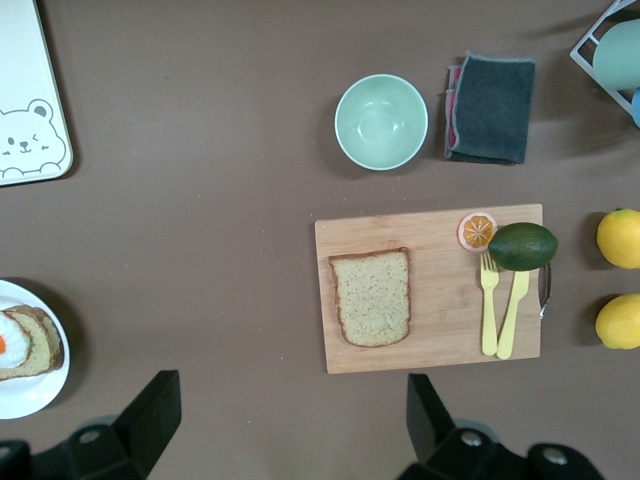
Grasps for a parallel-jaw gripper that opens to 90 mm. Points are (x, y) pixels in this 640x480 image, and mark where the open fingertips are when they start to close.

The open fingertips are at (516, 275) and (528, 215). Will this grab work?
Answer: Yes

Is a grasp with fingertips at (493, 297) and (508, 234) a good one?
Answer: No

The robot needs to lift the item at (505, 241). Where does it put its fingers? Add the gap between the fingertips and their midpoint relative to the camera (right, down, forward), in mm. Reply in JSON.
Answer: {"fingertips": [[505, 275], [533, 215]], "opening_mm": 90, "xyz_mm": [270, 6, 528]}

